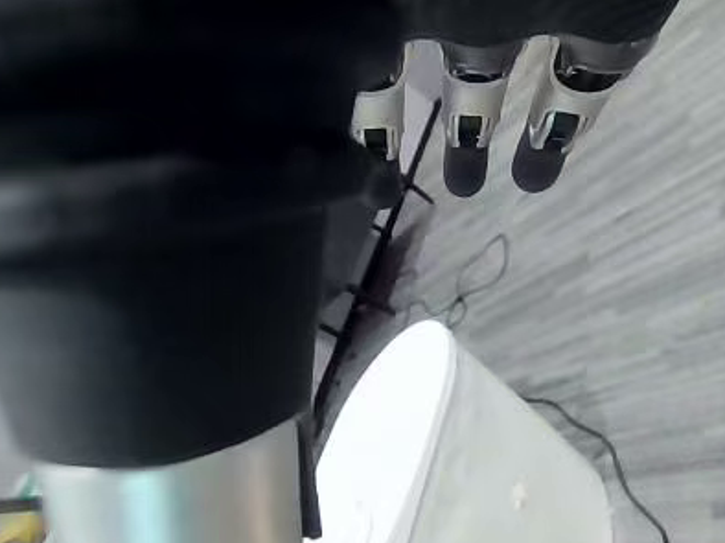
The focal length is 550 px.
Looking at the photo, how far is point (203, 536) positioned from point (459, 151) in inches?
5.10

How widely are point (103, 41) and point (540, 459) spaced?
0.838m

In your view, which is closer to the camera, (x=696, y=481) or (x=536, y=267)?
(x=696, y=481)

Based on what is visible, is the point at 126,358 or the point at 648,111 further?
the point at 648,111

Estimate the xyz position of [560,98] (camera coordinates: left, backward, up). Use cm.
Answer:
(-4.5, -12.8, 3.9)

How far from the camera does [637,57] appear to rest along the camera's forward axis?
0.105m

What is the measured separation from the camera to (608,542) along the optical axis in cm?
80.1

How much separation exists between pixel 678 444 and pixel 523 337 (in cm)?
46.1

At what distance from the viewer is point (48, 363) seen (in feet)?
0.169

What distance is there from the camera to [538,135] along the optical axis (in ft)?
0.523

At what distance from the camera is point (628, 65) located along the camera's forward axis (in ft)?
0.325

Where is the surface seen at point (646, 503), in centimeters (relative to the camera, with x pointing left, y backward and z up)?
(-42.3, -78.2, -34.5)

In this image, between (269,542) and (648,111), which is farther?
(648,111)

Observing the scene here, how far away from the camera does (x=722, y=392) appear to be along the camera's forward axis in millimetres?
773

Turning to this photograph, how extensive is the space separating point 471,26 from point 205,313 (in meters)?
0.044

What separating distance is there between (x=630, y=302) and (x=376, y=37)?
107.6cm

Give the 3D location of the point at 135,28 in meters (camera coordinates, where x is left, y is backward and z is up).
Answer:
(0.016, -0.042, 0.017)

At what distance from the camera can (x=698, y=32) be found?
119.6 cm

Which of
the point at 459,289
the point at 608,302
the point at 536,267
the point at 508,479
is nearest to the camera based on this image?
the point at 508,479

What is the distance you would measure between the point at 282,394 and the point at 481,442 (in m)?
0.717

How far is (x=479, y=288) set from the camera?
1.478 meters

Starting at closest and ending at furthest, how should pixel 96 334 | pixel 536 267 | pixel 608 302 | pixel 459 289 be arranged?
pixel 96 334, pixel 608 302, pixel 536 267, pixel 459 289

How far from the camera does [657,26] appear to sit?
0.232 feet
